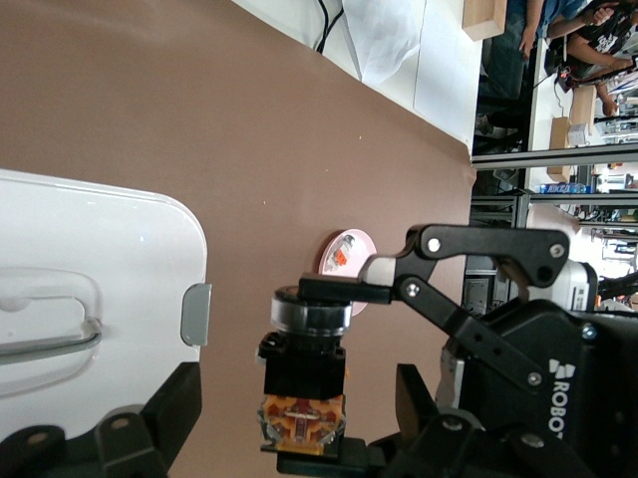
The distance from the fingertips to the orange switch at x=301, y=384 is 1.4 centimeters.
